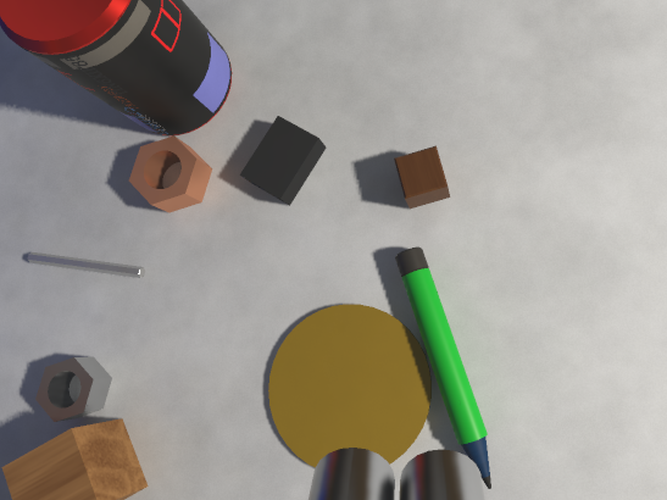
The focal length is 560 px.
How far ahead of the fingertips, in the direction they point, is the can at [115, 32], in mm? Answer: Approx. 203mm.
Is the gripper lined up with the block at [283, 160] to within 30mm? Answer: No.
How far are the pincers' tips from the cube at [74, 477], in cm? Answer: Approx. 26.2cm.
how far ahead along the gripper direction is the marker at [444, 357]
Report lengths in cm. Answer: Approx. 17.9cm.
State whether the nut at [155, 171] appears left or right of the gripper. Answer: Left.
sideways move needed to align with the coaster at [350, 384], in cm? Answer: 3.0cm left.
